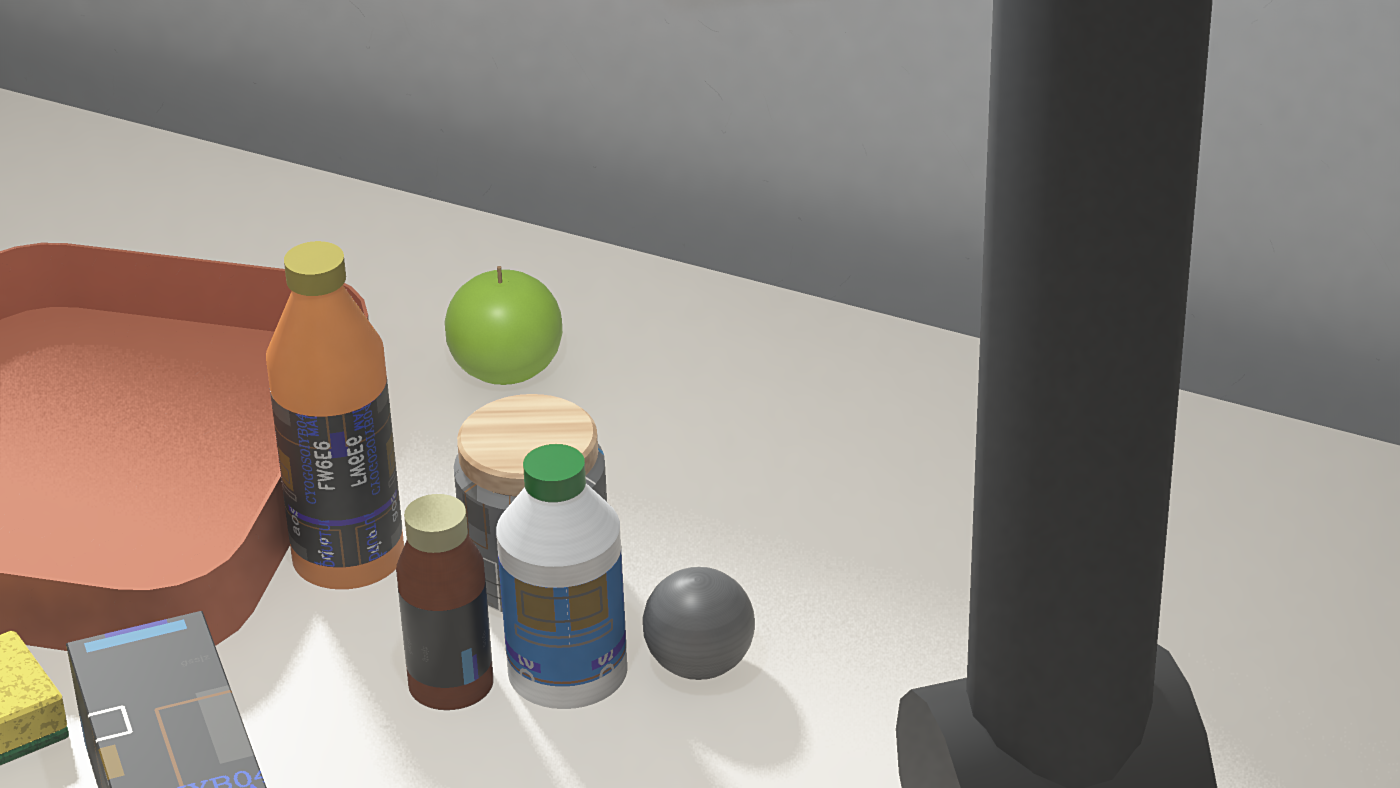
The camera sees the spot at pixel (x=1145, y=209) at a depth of 4.0 ft.
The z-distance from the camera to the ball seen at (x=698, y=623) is 5.3 ft.
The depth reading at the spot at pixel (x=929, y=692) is 4.7 ft.
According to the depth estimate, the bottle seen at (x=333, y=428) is 5.5 ft from the camera.
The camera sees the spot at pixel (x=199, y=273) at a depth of 6.2 ft.
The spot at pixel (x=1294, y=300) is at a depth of 6.1 ft.
